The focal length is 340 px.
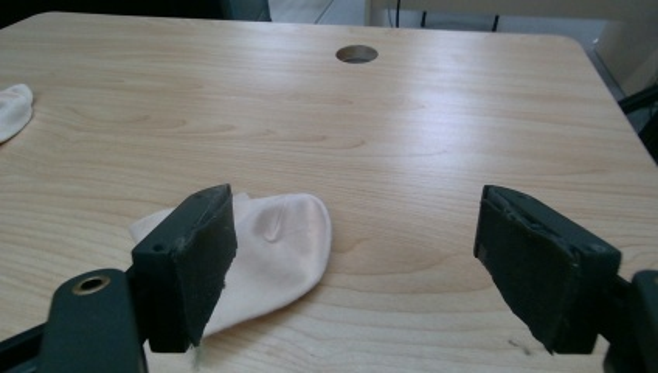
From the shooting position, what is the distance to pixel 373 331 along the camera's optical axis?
17.1 cm

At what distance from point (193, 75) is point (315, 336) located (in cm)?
32.1

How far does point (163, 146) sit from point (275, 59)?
17.3 centimetres

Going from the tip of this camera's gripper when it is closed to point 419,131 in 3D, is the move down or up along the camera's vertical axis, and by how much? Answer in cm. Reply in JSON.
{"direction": "up", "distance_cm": 5.5}

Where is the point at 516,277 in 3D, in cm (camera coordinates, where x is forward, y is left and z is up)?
(8.0, -4.5, -2.1)

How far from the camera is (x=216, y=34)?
1.492 feet

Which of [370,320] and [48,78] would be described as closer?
[370,320]

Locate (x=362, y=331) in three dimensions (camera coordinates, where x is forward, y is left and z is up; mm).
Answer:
(171, -18, -73)

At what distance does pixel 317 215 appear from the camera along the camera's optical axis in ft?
0.743

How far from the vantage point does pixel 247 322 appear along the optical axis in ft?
0.586

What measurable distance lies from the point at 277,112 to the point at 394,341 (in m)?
0.224

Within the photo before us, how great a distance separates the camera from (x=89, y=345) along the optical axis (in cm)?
4.9

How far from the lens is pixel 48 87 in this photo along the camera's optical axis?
0.373 metres

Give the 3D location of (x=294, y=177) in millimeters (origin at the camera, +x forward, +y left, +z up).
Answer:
(253, 25, 7)

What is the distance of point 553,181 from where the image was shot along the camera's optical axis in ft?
0.769

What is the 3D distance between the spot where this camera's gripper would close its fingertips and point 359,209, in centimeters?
11.7

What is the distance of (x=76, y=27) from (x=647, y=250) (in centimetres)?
69.9

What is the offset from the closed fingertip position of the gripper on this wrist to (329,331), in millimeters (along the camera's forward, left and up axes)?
(60, 8, -66)

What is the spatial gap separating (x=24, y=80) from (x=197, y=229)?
1.548 feet

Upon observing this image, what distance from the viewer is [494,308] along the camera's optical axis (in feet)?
0.576

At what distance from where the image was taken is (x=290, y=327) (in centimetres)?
17.5

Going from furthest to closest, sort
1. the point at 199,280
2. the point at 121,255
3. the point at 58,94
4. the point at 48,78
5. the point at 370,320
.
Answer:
the point at 48,78 > the point at 58,94 > the point at 121,255 > the point at 370,320 > the point at 199,280

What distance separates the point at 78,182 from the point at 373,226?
232 millimetres

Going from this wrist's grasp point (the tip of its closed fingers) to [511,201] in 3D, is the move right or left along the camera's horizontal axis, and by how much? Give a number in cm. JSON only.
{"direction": "right", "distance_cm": 3.7}

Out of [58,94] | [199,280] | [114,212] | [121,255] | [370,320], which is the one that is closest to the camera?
[199,280]

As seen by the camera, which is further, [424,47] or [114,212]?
[424,47]

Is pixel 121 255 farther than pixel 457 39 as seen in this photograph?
No
